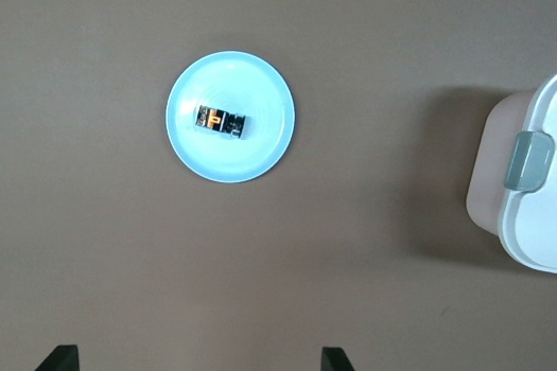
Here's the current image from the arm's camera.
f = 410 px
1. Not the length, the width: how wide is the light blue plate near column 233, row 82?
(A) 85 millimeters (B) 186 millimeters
B
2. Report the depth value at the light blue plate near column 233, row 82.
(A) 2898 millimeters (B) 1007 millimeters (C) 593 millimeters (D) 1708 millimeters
C
